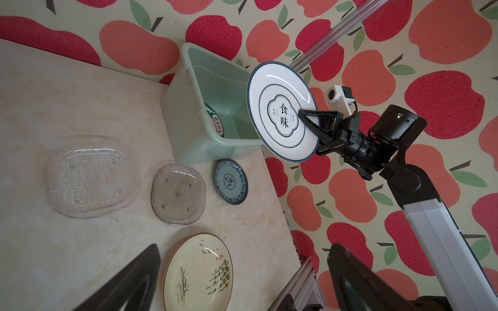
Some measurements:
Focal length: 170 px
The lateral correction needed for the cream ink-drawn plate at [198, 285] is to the left.
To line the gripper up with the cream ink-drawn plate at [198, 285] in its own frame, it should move 10.7 cm left and 35.4 cm down.
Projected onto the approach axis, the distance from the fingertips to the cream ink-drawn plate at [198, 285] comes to 17.2 cm.
